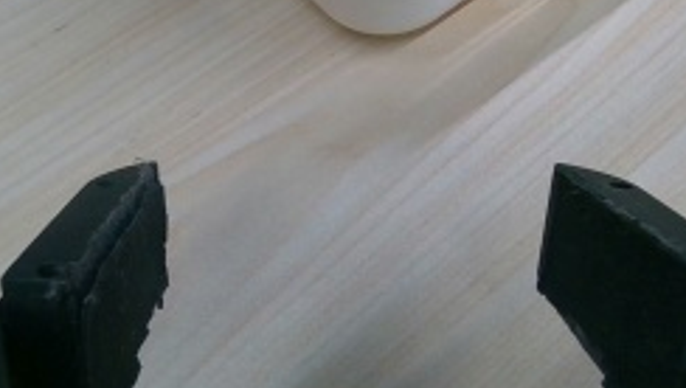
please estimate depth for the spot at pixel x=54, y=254 72 mm from the camera.
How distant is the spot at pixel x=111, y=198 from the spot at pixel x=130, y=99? It comes to 103 mm.
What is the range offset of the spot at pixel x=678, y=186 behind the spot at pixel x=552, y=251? Depth difference is 47 mm.
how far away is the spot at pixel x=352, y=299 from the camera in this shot That's 147 mm.
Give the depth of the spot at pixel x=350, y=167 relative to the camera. 164 mm.
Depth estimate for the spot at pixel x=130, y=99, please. Roughly 182 mm from the viewpoint.
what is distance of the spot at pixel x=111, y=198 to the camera I'd say 88 mm.
